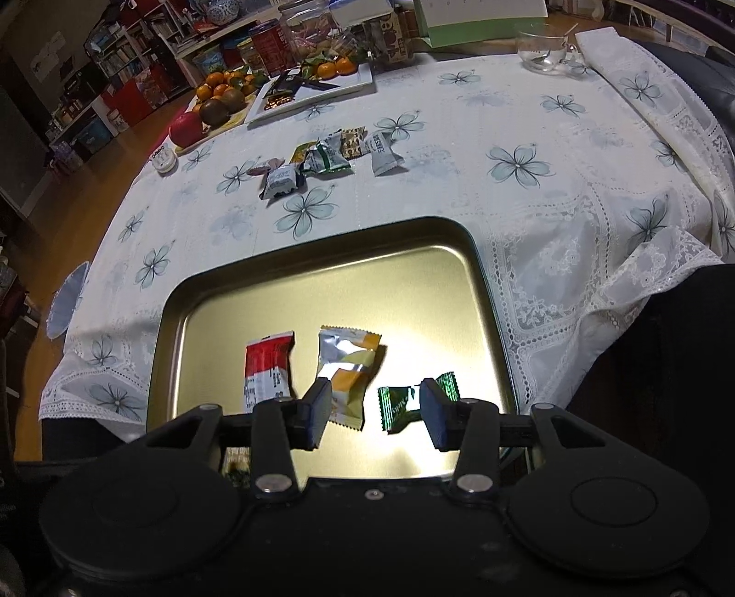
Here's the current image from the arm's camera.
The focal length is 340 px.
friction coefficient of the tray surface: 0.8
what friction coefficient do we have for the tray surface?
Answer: The tray surface's friction coefficient is 0.8.
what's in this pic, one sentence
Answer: A gripper is positioned over a gold tray holding a few small wrapped packets, on a table with a white floral tablecloth.
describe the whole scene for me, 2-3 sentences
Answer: A dark two-part gripper is in the foreground over a gold-colored tray with several wrapped snacks or candies in it. Behind the tray, more small packets sit on a white tablecloth with blue-grey flowers, with fruit and jars further back. Shelves and a wooden floor are visible at the upper left.
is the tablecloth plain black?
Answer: No, it's white with flowers.
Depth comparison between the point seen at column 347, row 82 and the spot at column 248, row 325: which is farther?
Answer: The point seen at column 347, row 82.
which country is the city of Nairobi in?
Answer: Nairobi is in Kenya.
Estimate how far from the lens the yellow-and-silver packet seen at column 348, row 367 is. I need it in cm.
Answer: 25.0 cm.
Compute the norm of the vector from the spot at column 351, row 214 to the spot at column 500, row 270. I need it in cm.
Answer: 16.6 cm.
